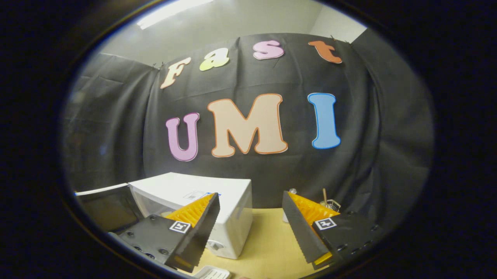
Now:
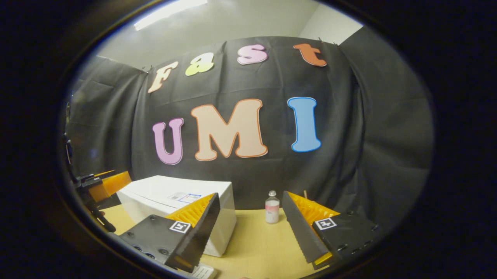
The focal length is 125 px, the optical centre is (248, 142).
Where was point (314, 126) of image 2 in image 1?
[334, 122]
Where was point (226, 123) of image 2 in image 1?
[246, 118]
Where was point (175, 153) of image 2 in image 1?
[190, 149]
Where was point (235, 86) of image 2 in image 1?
[253, 81]
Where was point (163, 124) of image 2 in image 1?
[177, 119]
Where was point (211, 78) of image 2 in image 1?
[227, 73]
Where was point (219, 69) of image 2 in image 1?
[236, 64]
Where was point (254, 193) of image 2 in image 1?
[272, 191]
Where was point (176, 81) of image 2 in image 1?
[190, 76]
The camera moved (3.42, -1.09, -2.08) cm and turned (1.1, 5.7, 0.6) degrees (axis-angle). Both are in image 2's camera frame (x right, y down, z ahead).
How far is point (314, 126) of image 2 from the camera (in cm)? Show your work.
In image 1: (334, 122)
Lens distortion: too large to triangulate
Depth: about 54.2 cm
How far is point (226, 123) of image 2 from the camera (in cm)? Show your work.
In image 1: (246, 118)
Lens distortion: small
Without the rotation = (246, 118) rotated by (-1.1, -5.7, -0.6) degrees = (233, 120)
Shift in x = 233 - 226 = 7 px, too small to triangulate
Depth: about 58.2 cm
